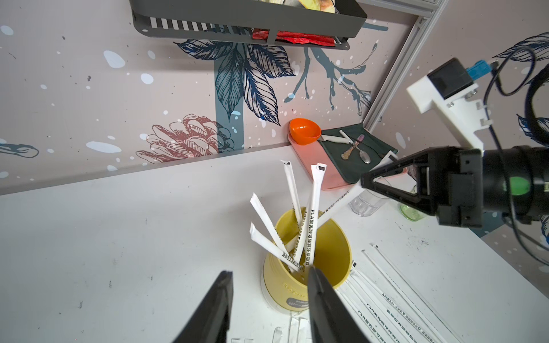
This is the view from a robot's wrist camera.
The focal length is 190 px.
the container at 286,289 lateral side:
Right
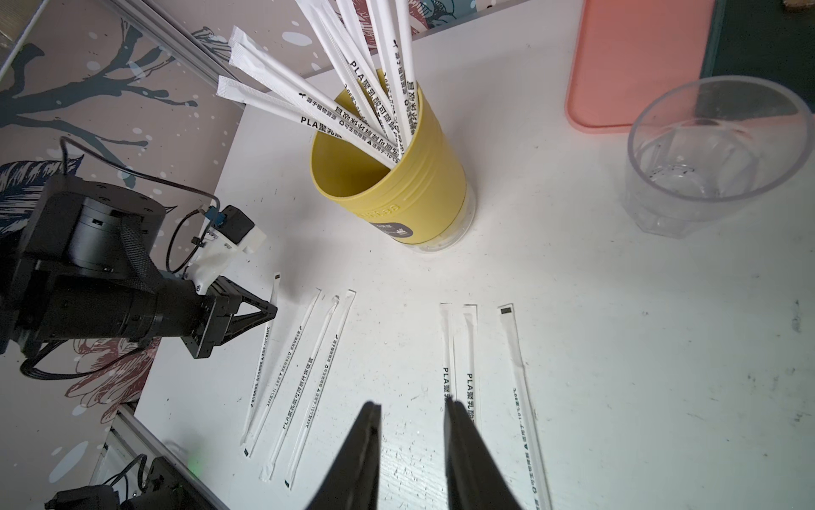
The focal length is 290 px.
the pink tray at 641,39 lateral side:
Right
